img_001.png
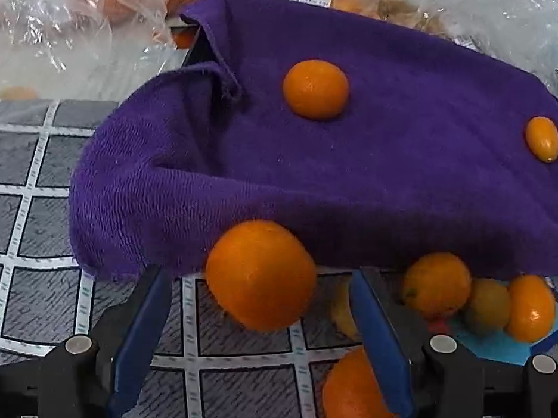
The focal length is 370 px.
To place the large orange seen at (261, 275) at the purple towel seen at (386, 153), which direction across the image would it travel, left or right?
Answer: Right
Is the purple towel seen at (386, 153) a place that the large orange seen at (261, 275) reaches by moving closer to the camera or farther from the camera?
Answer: Farther
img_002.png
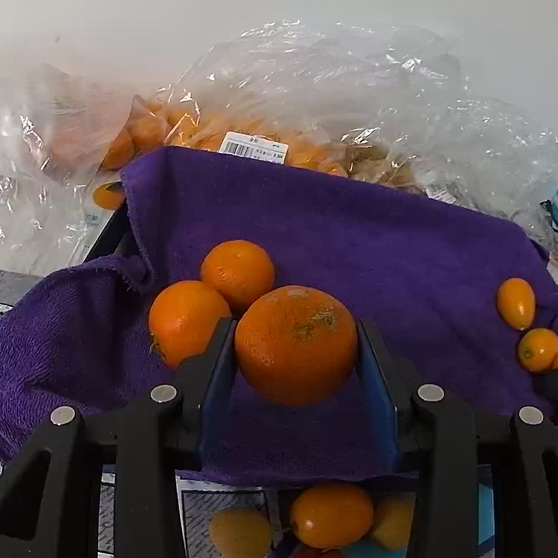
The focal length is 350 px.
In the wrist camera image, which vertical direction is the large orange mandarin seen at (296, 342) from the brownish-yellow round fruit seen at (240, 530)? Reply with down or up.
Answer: Up
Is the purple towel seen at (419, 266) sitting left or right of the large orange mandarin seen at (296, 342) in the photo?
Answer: Right
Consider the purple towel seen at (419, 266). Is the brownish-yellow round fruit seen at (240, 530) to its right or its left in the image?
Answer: Left
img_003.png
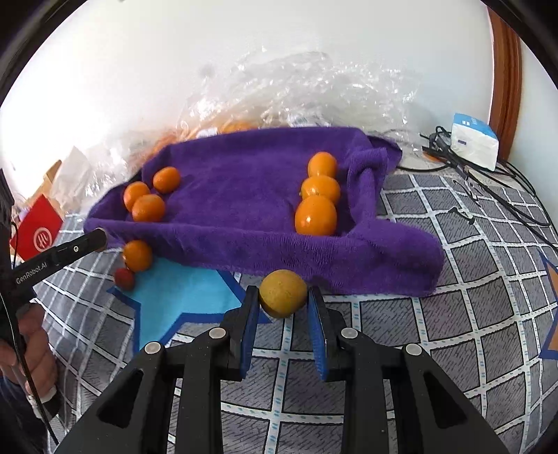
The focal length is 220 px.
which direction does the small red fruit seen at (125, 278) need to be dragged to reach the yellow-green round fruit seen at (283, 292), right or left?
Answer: Right
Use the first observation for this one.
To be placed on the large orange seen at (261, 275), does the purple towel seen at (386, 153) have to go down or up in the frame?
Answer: Down
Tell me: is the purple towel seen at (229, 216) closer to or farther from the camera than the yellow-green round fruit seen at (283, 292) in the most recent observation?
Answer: Farther
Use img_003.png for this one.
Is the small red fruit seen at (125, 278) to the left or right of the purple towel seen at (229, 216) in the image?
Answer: Left
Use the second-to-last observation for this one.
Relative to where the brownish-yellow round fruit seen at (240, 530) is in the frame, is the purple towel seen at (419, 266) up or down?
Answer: Up
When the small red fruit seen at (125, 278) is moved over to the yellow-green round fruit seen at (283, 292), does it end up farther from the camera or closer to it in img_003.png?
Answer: Closer
